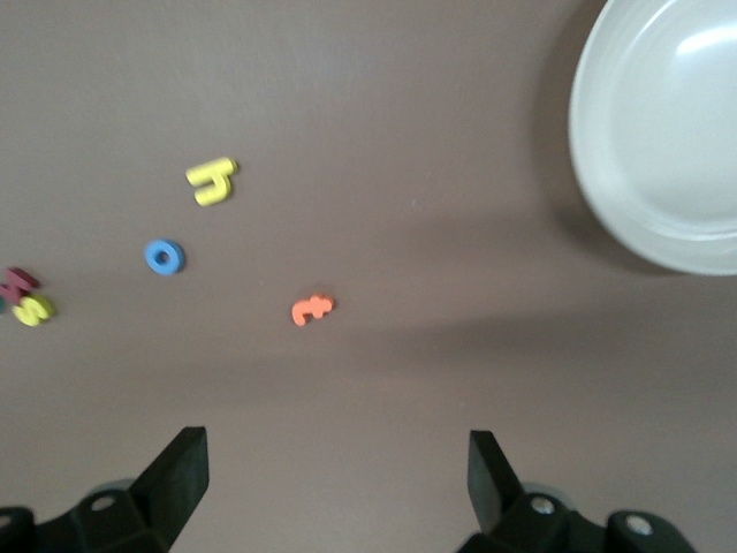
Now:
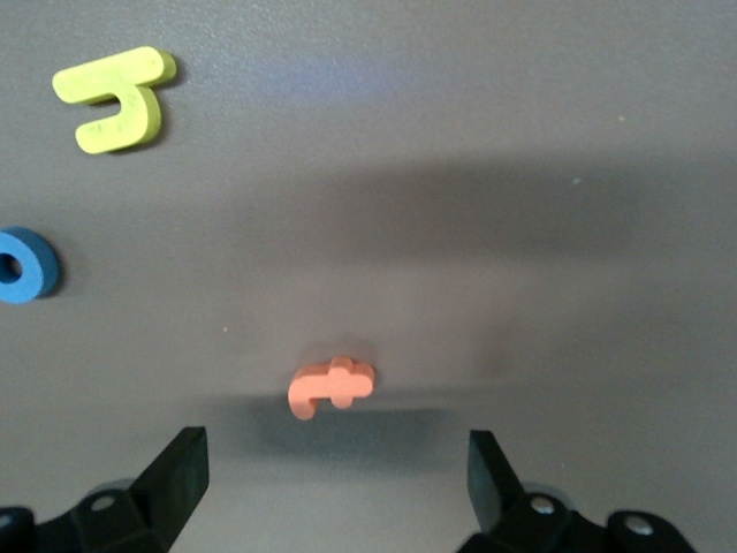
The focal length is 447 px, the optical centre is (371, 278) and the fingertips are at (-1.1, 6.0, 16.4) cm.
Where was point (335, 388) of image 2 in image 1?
[314, 307]
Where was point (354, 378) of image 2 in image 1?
[322, 302]
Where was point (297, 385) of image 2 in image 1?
[296, 307]
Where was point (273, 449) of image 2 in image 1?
[286, 344]
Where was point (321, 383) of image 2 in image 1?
[307, 305]
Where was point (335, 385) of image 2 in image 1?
[314, 306]
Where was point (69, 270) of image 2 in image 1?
[188, 259]
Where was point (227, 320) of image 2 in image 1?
[262, 279]
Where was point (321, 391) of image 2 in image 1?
[307, 309]
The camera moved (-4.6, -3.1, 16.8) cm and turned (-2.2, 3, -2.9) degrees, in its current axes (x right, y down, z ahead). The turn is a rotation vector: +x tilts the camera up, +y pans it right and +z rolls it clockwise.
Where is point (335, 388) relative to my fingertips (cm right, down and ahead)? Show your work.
Same point in image 1: (314, 307)
Lens distortion: small
Corrected for the turn = (314, 307) rotated by (2.2, -3, 2.9) degrees = (289, 286)
Parallax in y = 286 - 388 = -102 px
Pixels from centre = 286 - 278 = 8 px
Depth = (focal length · move down - pixels from centre · move ahead) / parallax = (447 · (-3.1) - 8 · 16.8) / (-102) = (-1385.7 - 134.4) / (-102) = -1520.1 / (-102) = 14.9 cm
Right of the camera = (x - centre x) · depth / focal length = (335 - 371) · 14.9 / 447 = -1.2 cm
Down from the camera = (y - centre y) · depth / focal length = (388 - 278) · 14.9 / 447 = 3.7 cm
From the fingertips = (right, down, depth) - fingertips = (-1.2, 3.7, 14.9) - (-1.1, 6.0, 16.4) = (-0.1, -2.3, -1.5) cm
Between the fingers? no
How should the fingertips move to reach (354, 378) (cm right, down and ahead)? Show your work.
Same point in image 1: (322, 302)
Lens distortion: small
Corrected for the turn = (322, 302) rotated by (2.2, -3, 2.9) degrees = (298, 282)
Parallax in y = 282 - 378 = -96 px
Pixels from centre = 282 - 278 = 4 px
Depth = (focal length · move down - pixels from centre · move ahead) / parallax = (447 · (-3.1) - 4 · 16.8) / (-96) = (-1385.7 - 67.2) / (-96) = -1452.9 / (-96) = 15.1 cm
Right of the camera = (x - centre x) · depth / focal length = (354 - 371) · 15.1 / 447 = -0.6 cm
Down from the camera = (y - centre y) · depth / focal length = (378 - 278) · 15.1 / 447 = 3.4 cm
From the fingertips = (right, down, depth) - fingertips = (-0.6, 3.4, 15.1) - (-1.1, 6.0, 16.4) = (0.5, -2.6, -1.3) cm
Between the fingers? no
